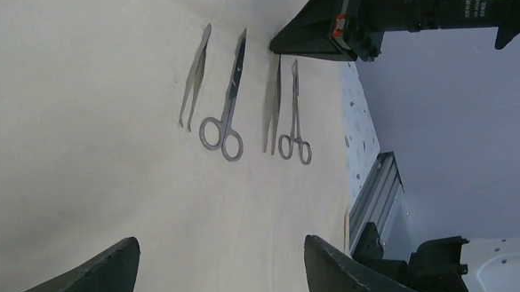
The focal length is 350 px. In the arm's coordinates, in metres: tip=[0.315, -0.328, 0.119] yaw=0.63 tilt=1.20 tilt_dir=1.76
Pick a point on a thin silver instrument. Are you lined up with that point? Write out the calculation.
Thin silver instrument: pixel (195, 78)
Where the gripper would land if it went straight down: (102, 240)
Offset right in the picture ~ 0.071 m
Offset up in the picture ~ 0.134 m
Picture right, in the arm's axes = (cos(yaw), sin(yaw)) = (cos(0.63), sin(0.63)) = (0.808, 0.589)
Picture up, in the arm's axes = (-sin(yaw), cos(yaw)) = (-0.589, 0.808)
Move = offset right * picture right + offset up * picture up = 0.071 * (0.808, 0.589) + 0.134 * (-0.589, 0.808) = (-0.022, 0.150) m
Goal = tip + move = (0.315, -0.328) + (-0.022, 0.150) = (0.293, -0.178) m
Distance to move = sqrt((-0.022)**2 + 0.150**2) = 0.152 m
Lined up (within 0.02 m)? 0.152 >= 0.02, so no
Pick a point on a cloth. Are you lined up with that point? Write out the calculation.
Cloth: pixel (74, 159)
Where the gripper would land if it went straight down: (102, 240)
Offset right in the picture ~ -0.023 m
Offset up in the picture ~ 0.049 m
Picture right, in the arm's axes = (cos(yaw), sin(yaw)) = (cos(0.63), sin(0.63)) = (0.808, 0.589)
Picture up, in the arm's axes = (-sin(yaw), cos(yaw)) = (-0.589, 0.808)
Move = offset right * picture right + offset up * picture up = -0.023 * (0.808, 0.589) + 0.049 * (-0.589, 0.808) = (-0.047, 0.026) m
Goal = tip + move = (0.315, -0.328) + (-0.047, 0.026) = (0.268, -0.302) m
Distance to move = sqrt((-0.047)**2 + 0.026**2) = 0.054 m
Lined up (within 0.02 m)? 0.054 >= 0.02, so no
